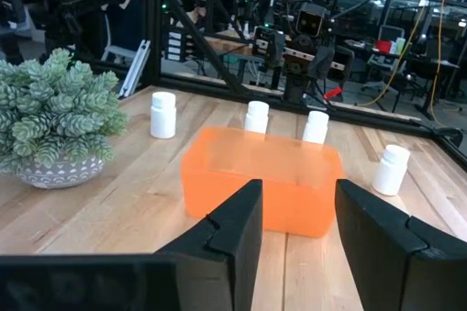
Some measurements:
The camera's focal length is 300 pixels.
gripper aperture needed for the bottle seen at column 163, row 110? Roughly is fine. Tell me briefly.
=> I'd say 37 mm.
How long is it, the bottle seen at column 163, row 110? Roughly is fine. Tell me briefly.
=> My estimate is 76 mm.
